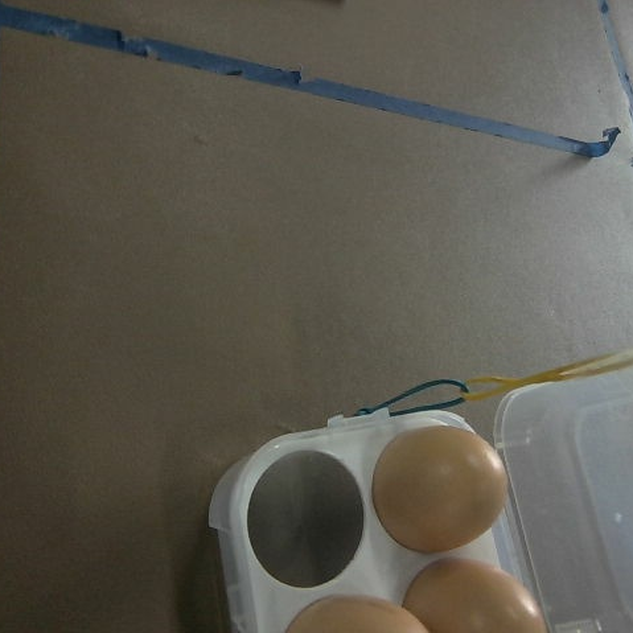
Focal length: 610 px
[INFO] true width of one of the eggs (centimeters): 4.6
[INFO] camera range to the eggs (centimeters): 20.5
